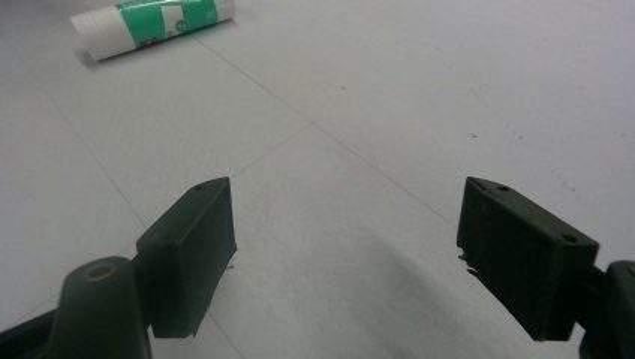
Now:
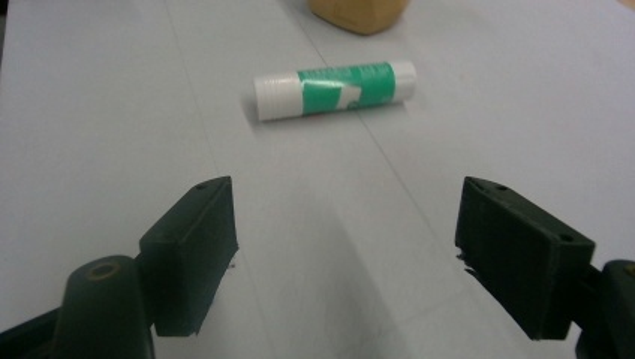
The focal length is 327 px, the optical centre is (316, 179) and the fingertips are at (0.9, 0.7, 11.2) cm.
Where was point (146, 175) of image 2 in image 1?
out of view
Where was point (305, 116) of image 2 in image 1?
[139, 48]
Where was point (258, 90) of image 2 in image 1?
[78, 28]
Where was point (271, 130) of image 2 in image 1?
[111, 67]
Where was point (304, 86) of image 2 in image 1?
[122, 12]
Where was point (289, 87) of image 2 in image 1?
[109, 19]
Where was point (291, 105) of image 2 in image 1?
[119, 38]
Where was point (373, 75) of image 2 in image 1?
out of view
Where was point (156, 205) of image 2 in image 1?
out of view
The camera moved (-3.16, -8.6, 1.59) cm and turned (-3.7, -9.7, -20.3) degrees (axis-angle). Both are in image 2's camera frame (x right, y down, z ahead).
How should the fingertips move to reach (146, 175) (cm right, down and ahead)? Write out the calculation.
Match in image 1: out of view, so can't triangulate
Depth by eye ≈ 17.1 cm
Right of the camera = (x − centre x) × depth ÷ focal length = (146 − 316) × 17.1 ÷ 327 = -8.9 cm
Down from the camera = (y − centre y) × depth ÷ focal length = (175 − 179) × 17.1 ÷ 327 = -0.2 cm
From the fingertips = (right, down, depth) − fingertips = (-8.9, -0.2, 17.1) − (0.9, 0.7, 11.2) = (-9.8, -0.9, 5.9) cm
Between the fingers? no
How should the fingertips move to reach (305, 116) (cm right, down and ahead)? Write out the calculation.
Match in image 1: (139, 48)
Lens distortion: small
Corrected for the turn = (139, 48) rotated by (3.7, 9.7, 20.3) degrees = (256, -11)
Parallax in y = -11 − 116 = -127 px
Pixels from centre = -11 − 179 = -190 px
Depth = (focal length × move down − pixels from centre × move ahead) ÷ parallax = (327 × (-8.6) − (-190) × 1.59) ÷ (-127) = (-2812.2 − (-302.1)) ÷ (-127) = -2510.1 ÷ (-127) = 19.8 cm
Right of the camera = (x − centre x) × depth ÷ focal length = (305 − 316) × 19.8 ÷ 327 = -0.7 cm
Down from the camera = (y − centre y) × depth ÷ focal length = (116 − 179) × 19.8 ÷ 327 = -3.8 cm
From the fingertips = (right, down, depth) − fingertips = (-0.7, -3.8, 19.8) − (0.9, 0.7, 11.2) = (-1.6, -4.5, 8.6) cm
Between the fingers? no
